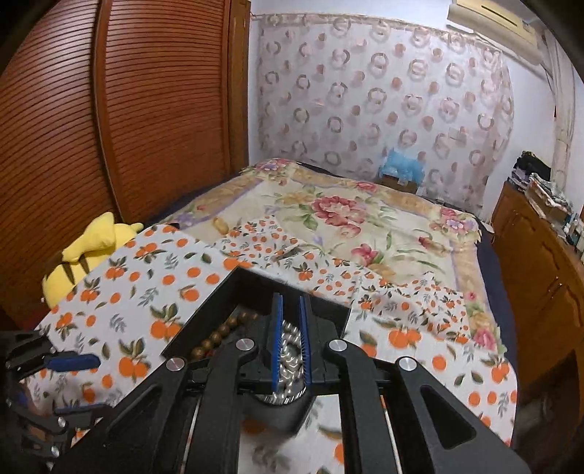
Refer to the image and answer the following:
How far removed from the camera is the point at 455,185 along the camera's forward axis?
4.853 feet

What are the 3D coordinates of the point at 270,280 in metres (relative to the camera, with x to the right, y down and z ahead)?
(-0.021, 0.034, 0.225)

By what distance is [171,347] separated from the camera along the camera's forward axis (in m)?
0.16

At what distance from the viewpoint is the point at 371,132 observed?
64.63 inches

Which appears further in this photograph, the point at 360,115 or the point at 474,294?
the point at 360,115

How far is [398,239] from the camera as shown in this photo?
0.86m

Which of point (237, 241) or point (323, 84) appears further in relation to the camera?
point (323, 84)

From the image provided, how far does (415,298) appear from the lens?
0.53m

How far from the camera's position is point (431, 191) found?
5.383 feet

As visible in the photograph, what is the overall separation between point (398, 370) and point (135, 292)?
1.103 ft

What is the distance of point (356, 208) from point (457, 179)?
3.995ft

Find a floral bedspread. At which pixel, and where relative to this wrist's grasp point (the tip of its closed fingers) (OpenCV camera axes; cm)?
[347,215], offset (25.3, -17.4, 85.8)

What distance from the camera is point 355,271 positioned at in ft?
2.24

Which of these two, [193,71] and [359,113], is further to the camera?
[359,113]

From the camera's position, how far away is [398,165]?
1.64m

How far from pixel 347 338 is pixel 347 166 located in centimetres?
192.3

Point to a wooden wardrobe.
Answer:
[109, 109]

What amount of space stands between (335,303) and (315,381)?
0.465 ft

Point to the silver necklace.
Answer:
(289, 360)

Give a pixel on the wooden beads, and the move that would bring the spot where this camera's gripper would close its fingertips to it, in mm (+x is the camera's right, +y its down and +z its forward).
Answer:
[216,336], offset (-79, 58, 85)

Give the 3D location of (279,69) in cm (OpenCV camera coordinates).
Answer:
(-10.1, -160.7, 158.2)
